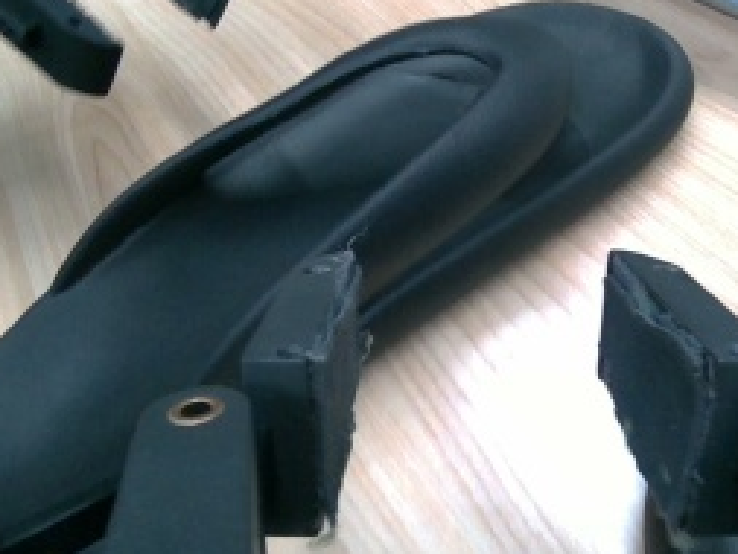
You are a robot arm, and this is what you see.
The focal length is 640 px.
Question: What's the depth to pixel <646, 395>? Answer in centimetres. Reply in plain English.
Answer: The camera is separated from pixel <646, 395> by 8.1 cm.

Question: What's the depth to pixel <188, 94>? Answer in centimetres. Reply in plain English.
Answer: The camera is separated from pixel <188, 94> by 31.2 cm.

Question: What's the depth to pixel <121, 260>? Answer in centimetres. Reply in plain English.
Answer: The camera is separated from pixel <121, 260> by 21.6 cm.

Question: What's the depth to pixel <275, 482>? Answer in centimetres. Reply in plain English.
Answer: The camera is separated from pixel <275, 482> by 7.4 cm.

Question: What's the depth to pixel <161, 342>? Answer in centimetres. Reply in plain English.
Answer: The camera is separated from pixel <161, 342> by 19.3 cm.

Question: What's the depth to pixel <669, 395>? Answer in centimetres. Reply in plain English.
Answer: The camera is separated from pixel <669, 395> by 7.5 cm.

